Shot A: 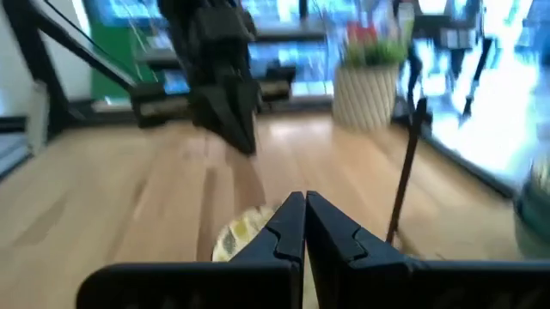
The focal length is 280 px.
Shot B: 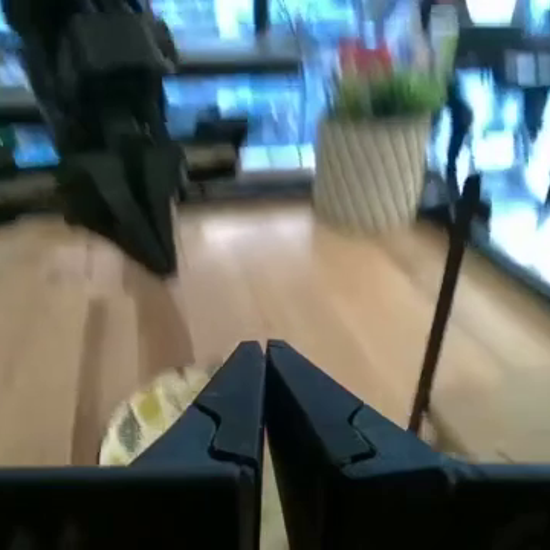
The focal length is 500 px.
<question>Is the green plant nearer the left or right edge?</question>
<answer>right</answer>
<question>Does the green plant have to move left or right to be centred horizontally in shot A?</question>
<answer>left</answer>
